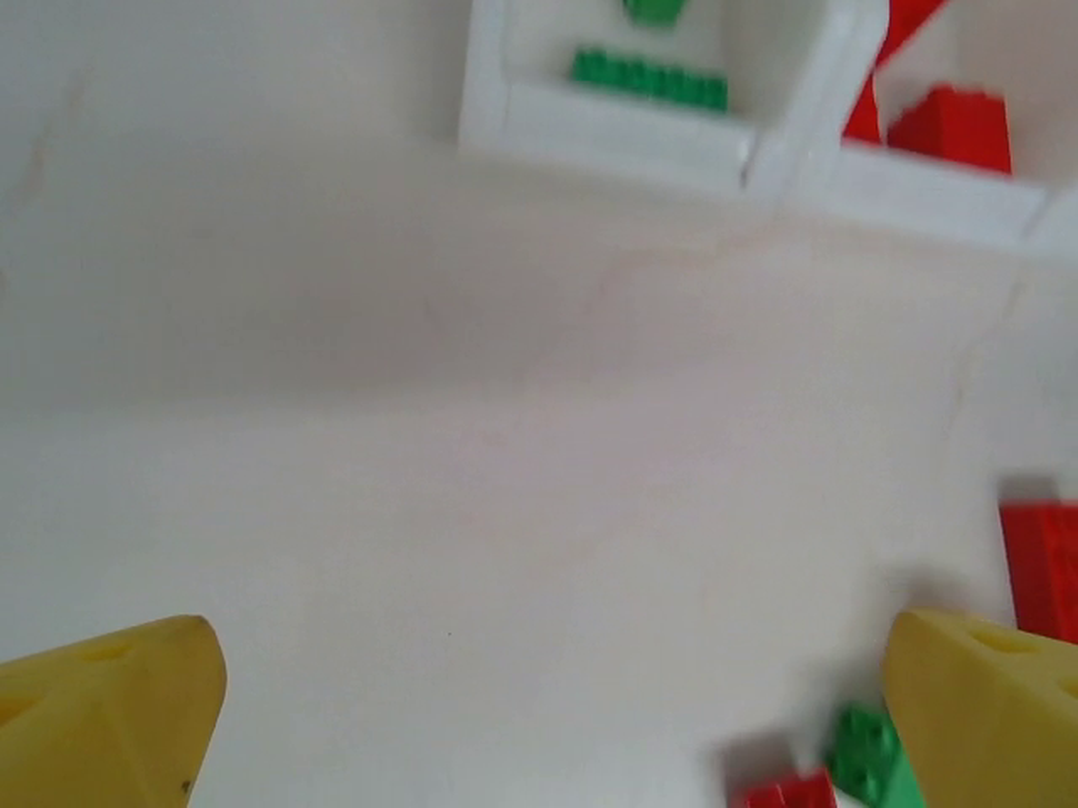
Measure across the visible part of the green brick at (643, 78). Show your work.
Actual size ≈ 6.3 cm
Edges: (573, 62), (727, 97)
Apparent size = sqrt((727 - 573)^2 + (97 - 62)^2) = 158 px
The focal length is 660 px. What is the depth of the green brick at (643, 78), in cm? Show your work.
Distance from the camera = focal length * actual size / apparent size = 660 * 6.3 / 158 = 26.3 cm
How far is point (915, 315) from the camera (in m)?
0.287
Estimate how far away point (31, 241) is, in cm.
22.6
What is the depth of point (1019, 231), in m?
0.261
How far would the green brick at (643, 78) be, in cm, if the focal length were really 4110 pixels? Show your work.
Distance from the camera = focal length * actual size / apparent size = 4110 * 6.3 / 158 = 163.9 cm
